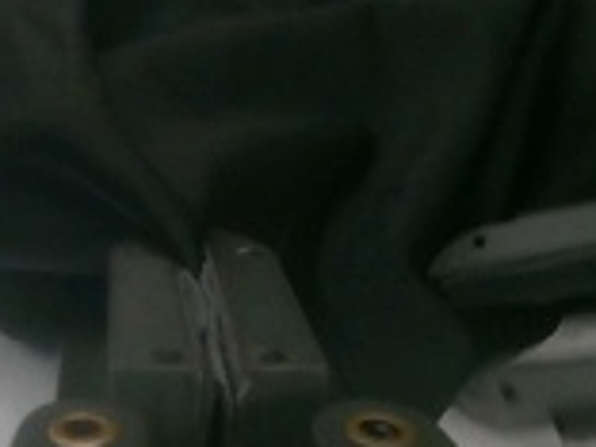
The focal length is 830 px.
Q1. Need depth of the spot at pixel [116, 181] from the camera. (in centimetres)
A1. 10.5

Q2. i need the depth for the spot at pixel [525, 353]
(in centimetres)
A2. 21.0

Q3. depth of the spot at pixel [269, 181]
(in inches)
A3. 5.6

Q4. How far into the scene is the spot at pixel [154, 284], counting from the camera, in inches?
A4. 3.7

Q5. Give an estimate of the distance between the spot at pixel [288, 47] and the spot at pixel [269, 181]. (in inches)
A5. 1.4

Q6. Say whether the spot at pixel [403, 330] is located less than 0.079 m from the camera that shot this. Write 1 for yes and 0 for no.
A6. 0

